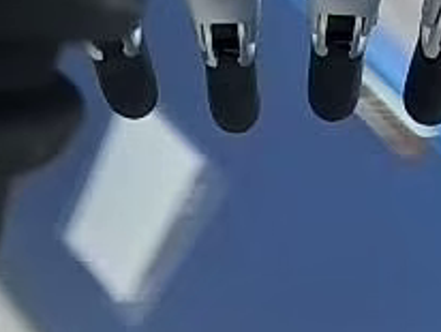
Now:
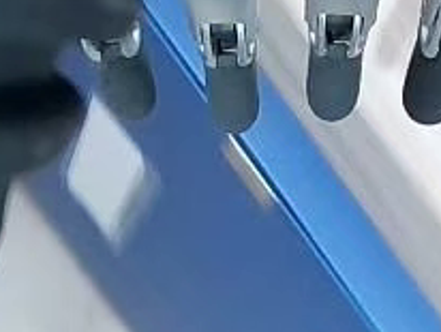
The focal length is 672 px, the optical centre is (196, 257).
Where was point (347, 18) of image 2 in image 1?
on the gripper
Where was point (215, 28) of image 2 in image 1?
on the gripper
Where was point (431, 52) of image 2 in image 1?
on the gripper
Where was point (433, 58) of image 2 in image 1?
on the gripper
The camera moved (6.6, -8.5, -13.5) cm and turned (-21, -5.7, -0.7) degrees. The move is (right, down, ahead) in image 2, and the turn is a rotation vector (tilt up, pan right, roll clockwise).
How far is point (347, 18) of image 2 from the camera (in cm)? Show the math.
Match in image 1: it moves with the camera, so can't triangulate
Depth ≈ 15.2 cm
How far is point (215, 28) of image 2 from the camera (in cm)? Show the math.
Match in image 1: it moves with the camera, so can't triangulate
Depth ≈ 15.4 cm
